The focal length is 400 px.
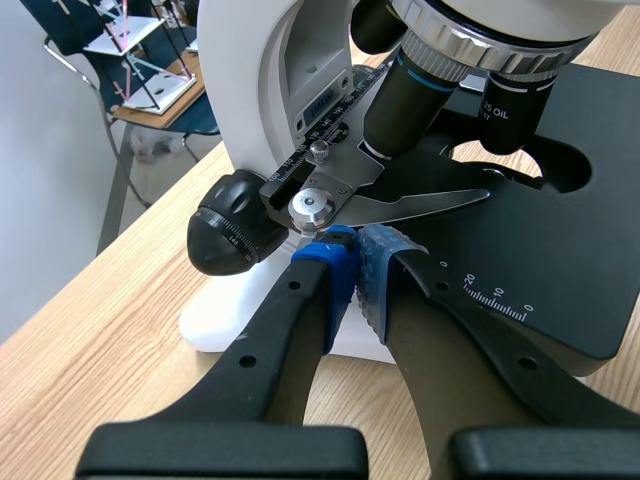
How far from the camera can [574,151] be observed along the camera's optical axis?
15.3 cm

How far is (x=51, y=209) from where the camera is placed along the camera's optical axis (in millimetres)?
1101

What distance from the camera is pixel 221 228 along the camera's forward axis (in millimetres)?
215

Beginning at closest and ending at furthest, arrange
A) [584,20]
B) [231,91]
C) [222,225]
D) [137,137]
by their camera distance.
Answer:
[584,20]
[231,91]
[222,225]
[137,137]

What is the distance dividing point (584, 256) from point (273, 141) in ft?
0.473

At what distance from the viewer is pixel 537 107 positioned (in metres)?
0.133

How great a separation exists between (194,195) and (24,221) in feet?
2.788

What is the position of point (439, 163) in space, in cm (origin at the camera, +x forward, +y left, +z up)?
(15.8, -4.7, 3.4)

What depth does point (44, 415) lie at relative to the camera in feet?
1.046

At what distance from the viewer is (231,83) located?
0.593ft

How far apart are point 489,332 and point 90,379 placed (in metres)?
0.356

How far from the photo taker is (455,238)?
13.9 cm

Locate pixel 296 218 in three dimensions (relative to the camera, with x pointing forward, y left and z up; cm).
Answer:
(14.9, 1.0, 1.1)

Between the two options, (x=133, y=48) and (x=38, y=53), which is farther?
(x=38, y=53)

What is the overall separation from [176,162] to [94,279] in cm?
130.0

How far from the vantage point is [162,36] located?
42.88 inches

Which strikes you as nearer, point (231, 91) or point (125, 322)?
point (231, 91)

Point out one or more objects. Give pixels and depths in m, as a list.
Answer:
- stage (560, 280): 0.125 m
- slide clip (400, 200): 0.151 m
